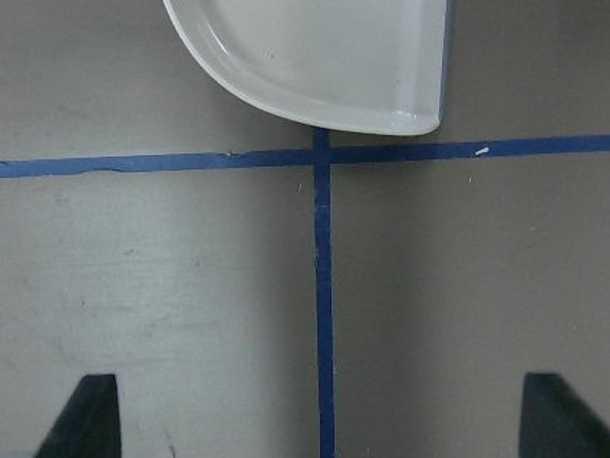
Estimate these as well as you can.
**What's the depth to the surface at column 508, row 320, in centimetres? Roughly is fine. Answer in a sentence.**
In camera coordinates, the surface at column 508, row 320 has a depth of 44 cm.

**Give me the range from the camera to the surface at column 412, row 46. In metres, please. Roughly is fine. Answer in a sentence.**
The surface at column 412, row 46 lies at roughly 0.39 m from the camera.

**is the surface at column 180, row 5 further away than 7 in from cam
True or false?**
true

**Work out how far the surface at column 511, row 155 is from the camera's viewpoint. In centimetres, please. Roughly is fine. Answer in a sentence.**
From where the picture was taken, the surface at column 511, row 155 is about 42 cm away.

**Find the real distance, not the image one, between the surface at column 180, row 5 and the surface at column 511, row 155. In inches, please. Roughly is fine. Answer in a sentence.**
The straight-line distance between the surface at column 180, row 5 and the surface at column 511, row 155 is 9 in.

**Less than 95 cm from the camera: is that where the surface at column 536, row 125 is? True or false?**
true

